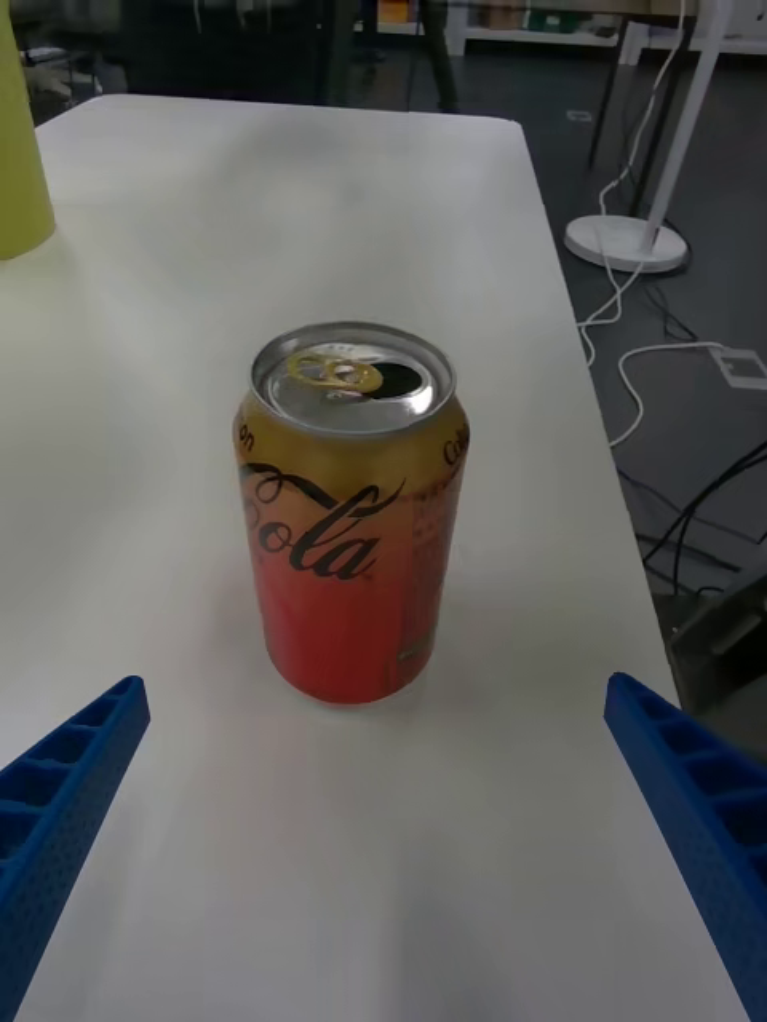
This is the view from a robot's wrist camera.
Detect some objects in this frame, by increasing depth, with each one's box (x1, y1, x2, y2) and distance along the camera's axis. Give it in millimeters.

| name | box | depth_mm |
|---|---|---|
| red gold soda can | [233, 323, 468, 703] | 152 |
| black cable | [634, 532, 741, 573] | 1360 |
| black cable | [617, 466, 767, 545] | 1520 |
| black cable | [642, 279, 700, 342] | 2070 |
| white round stand base | [564, 214, 687, 273] | 2426 |
| black cable | [617, 93, 693, 273] | 3506 |
| white power socket | [566, 110, 593, 123] | 3908 |

